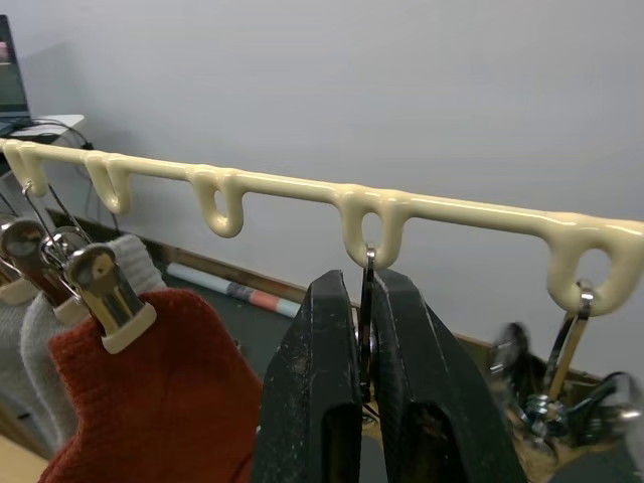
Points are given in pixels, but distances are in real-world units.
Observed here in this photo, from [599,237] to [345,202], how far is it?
0.191ft

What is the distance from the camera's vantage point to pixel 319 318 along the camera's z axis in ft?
0.244

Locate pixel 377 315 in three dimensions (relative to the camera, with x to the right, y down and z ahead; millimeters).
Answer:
(12, 16, 82)

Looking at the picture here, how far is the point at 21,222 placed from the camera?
0.423 ft

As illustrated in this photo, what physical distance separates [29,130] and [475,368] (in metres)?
1.154

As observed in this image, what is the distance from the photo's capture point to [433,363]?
0.212ft

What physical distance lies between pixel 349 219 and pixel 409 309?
0.110 feet

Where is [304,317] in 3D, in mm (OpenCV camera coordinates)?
(-3, 15, 77)

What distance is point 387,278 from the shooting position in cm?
8.8

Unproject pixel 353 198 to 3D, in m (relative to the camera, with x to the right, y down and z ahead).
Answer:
(0.008, -0.011, 0.102)

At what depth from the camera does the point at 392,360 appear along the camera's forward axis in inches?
2.67

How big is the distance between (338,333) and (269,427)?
0.020 m

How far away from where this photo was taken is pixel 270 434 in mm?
58

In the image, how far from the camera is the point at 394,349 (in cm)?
6.8

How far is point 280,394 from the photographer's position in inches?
2.48

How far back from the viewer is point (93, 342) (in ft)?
0.367
